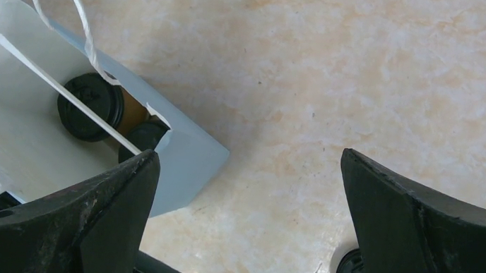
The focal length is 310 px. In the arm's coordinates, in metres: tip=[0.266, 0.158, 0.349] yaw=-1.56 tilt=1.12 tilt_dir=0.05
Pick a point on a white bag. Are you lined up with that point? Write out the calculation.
White bag: pixel (21, 54)
Spot straight below the gripper: (270, 180)
Error right in the picture ≈ -0.227 m
Error up in the picture ≈ 0.106 m
Picture right, in the arm's axes = (cos(yaw), sin(yaw)) = (cos(-1.56), sin(-1.56)) = (0.011, -1.000)
Picture up, in the arm's axes = (-sin(yaw), cos(yaw)) = (1.000, 0.011)
Move = error right × picture right + error up × picture up = -0.227 × (0.011, -1.000) + 0.106 × (1.000, 0.011) = (0.104, 0.228) m
Goal = tip + move = (0.266, 0.158) + (0.104, 0.228) = (0.370, 0.386) m
Length of the move = √(0.104² + 0.228²) = 0.251 m
Lined up (within 0.02 m)? 0.251 ≥ 0.02, so no
